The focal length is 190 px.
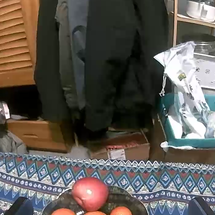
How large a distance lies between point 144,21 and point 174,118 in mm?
379

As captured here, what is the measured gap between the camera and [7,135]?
894 mm

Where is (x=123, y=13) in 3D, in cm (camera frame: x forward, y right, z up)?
(53.3, 4.6, 29.5)

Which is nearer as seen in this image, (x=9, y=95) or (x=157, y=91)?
(x=157, y=91)

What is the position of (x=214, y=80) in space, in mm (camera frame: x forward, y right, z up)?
(779, 495, 147)

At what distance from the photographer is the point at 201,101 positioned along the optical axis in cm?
71.9

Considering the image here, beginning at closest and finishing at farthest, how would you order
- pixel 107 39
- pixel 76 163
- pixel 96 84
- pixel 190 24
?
pixel 76 163 < pixel 107 39 < pixel 96 84 < pixel 190 24

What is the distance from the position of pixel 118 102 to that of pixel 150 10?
0.377 metres

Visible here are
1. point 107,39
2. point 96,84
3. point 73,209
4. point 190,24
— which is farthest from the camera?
point 190,24

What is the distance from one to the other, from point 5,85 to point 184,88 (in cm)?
75.4

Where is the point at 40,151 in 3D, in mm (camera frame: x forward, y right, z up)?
(1003, -383, -241)

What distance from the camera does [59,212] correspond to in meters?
0.329

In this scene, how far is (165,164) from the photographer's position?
445mm

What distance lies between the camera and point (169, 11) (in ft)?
2.963

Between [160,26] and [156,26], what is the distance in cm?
3.9

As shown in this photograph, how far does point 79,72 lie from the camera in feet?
1.994

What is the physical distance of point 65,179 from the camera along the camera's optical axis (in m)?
0.448

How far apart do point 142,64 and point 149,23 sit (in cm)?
15.1

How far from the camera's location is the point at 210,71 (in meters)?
0.759

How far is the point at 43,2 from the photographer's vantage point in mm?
553

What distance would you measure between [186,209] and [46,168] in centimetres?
37.2

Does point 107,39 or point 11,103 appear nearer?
point 107,39

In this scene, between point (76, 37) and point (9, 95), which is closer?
point (76, 37)
